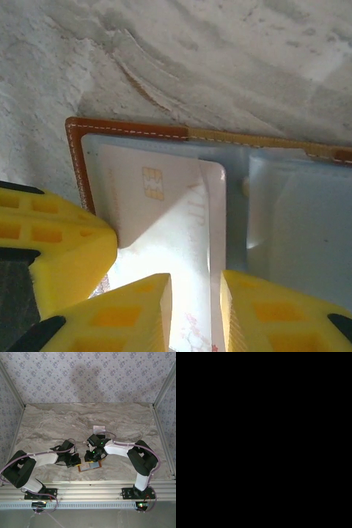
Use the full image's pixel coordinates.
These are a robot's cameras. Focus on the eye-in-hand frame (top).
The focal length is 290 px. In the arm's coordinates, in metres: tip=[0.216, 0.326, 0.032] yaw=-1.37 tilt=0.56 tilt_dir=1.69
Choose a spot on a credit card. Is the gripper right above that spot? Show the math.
Credit card: pixel (171, 213)
Spot straight below the gripper: (208, 269)
Error right in the image ≈ -0.016 m
Error up in the image ≈ 0.018 m
Image right, in the arm's axes = (cos(yaw), sin(yaw)) = (cos(-1.37), sin(-1.37)) = (0.199, -0.980)
Image up, in the arm's axes = (-sin(yaw), cos(yaw)) = (0.980, 0.199)
Move = error right × image right + error up × image up = -0.016 × (0.199, -0.980) + 0.018 × (0.980, 0.199) = (0.014, 0.019) m
New position = tip + move = (0.216, 0.326) + (0.014, 0.019) = (0.230, 0.345) m
Length of the move = √(0.014² + 0.019²) = 0.024 m
Lined up (within 0.02 m)? 0.024 ≥ 0.02, so no
